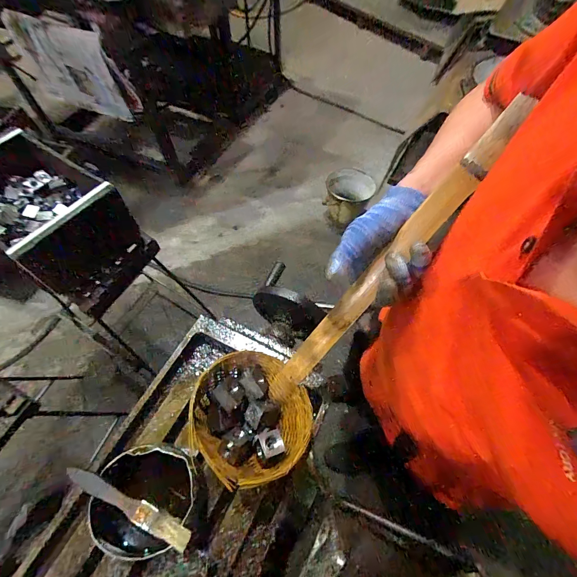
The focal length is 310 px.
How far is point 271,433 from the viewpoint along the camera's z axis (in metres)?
0.37

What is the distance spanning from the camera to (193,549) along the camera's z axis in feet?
1.12

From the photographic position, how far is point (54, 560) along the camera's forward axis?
34.4cm

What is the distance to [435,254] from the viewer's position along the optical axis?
30.7 cm

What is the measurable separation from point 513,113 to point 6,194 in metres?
0.96

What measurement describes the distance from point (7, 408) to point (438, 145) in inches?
37.22

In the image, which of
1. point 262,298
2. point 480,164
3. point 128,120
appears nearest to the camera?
point 480,164

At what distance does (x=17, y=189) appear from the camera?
0.72 metres

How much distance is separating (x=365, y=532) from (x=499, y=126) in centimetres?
46.0

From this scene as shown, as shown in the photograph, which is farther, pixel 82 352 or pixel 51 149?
pixel 82 352

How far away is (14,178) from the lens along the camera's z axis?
28.61 inches

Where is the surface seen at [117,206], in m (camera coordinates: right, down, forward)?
(-0.390, -0.186, 0.707)

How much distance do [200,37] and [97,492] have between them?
0.51 metres

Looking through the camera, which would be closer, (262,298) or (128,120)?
(128,120)

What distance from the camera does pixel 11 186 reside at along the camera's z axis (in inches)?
28.25

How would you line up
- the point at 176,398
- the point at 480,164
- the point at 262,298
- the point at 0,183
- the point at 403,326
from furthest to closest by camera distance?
the point at 262,298 → the point at 0,183 → the point at 176,398 → the point at 403,326 → the point at 480,164

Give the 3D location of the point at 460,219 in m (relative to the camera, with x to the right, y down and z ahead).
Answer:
(0.161, -0.064, 0.291)

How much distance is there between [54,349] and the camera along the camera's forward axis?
1.32 m

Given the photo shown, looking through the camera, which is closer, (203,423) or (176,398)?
(203,423)

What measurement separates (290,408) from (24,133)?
86.9cm

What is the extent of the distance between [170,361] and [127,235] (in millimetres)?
453

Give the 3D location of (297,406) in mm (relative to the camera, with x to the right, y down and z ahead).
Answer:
(11, 145, 379)

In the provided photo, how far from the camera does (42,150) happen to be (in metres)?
0.73
